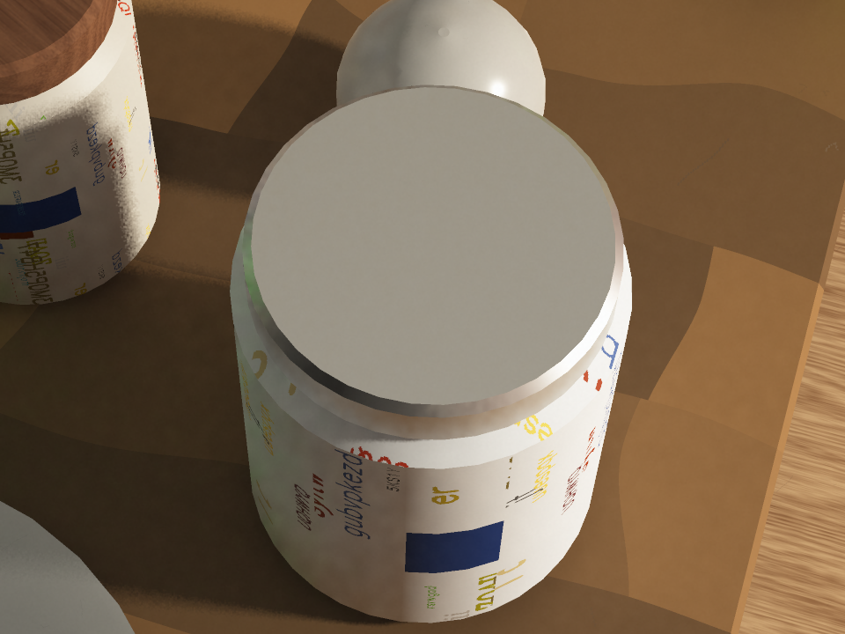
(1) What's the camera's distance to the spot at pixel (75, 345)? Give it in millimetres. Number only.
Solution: 613
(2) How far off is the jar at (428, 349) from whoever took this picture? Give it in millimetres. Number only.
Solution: 479
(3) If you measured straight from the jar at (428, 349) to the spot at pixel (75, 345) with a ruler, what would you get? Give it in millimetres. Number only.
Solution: 164
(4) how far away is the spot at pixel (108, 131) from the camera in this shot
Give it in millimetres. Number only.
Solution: 562
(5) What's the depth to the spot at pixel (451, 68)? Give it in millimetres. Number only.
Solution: 591
